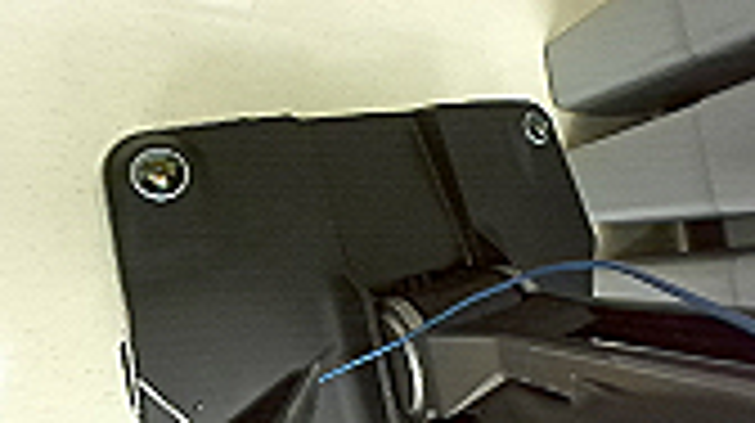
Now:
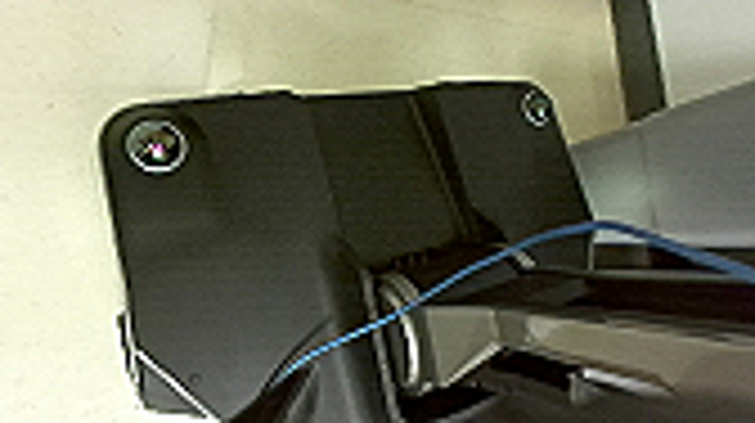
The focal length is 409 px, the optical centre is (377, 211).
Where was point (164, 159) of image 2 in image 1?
[167, 186]
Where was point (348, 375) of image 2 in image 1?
[351, 402]
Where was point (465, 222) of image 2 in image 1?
[467, 243]
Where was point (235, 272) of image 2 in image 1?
[238, 298]
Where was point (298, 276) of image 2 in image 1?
[301, 302]
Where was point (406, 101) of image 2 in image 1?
[407, 121]
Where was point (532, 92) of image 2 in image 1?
[532, 110]
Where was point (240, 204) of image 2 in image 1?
[242, 230]
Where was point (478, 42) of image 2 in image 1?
[477, 59]
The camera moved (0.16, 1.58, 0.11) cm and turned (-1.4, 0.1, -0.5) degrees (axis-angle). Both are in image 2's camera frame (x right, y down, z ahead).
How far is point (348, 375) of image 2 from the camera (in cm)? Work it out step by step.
Match in image 1: (351, 402)
Lens distortion: small
Corrected for the turn = (351, 402) rotated by (1.4, -0.1, 0.5) degrees = (349, 390)
Parallax in y = 390 - 375 = 15 px
Pixels from centre = 390 - 211 = 179 px
Depth = (focal length × move down - pixels from centre × move ahead) / parallax = (409 × 1.58 - 179 × 0.11) / 15 = (646.22 - 19.69) / 15 = 626.53 / 15 = 41.8 cm
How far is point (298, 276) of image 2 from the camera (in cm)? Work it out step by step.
Match in image 1: (301, 302)
Lens distortion: small
Corrected for the turn = (301, 302) rotated by (1.4, -0.1, 0.5) degrees = (300, 291)
Parallax in y = 291 - 276 = 15 px
Pixels from centre = 291 - 211 = 80 px
Depth = (focal length × move down - pixels from centre × move ahead) / parallax = (409 × 1.58 - 80 × 0.11) / 15 = (646.22 - 8.8) / 15 = 637.42 / 15 = 42.5 cm
